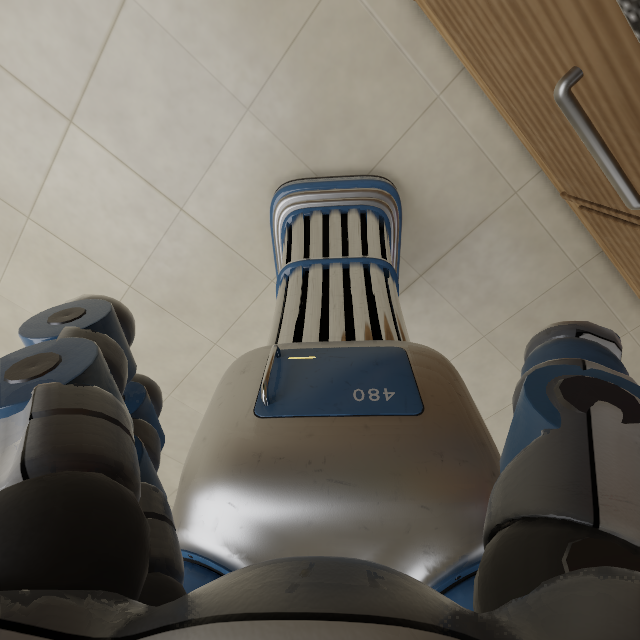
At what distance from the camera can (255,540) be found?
0.999ft

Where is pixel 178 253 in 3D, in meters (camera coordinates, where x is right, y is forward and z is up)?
(-0.593, 1.445, 0.279)

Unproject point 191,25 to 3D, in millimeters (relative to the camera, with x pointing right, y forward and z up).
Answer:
(-399, 1070, 914)

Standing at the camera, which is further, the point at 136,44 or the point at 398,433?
the point at 136,44

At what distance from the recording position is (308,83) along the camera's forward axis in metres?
1.13

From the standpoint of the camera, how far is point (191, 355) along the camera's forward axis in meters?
1.71

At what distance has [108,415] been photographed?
6.3cm

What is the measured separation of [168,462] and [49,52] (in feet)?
6.63

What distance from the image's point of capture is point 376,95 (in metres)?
1.14

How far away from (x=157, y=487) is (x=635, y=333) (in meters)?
2.08

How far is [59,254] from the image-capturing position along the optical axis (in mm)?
1466

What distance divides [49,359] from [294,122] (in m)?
1.32

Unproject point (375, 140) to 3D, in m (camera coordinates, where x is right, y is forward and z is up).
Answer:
(0.195, 1.210, 0.631)

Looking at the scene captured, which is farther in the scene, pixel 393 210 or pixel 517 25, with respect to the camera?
pixel 393 210

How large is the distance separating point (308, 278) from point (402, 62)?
0.85m

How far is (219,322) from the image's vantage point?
1.61 metres

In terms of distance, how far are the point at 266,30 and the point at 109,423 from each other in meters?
1.37

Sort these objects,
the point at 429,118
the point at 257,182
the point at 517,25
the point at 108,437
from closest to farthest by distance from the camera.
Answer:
the point at 108,437 < the point at 517,25 < the point at 429,118 < the point at 257,182

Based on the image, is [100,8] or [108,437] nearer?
[108,437]

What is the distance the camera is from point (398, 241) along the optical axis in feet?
3.99

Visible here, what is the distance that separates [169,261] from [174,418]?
947 mm

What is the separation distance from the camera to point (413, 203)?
1.31m

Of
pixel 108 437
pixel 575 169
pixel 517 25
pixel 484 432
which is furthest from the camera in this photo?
pixel 575 169
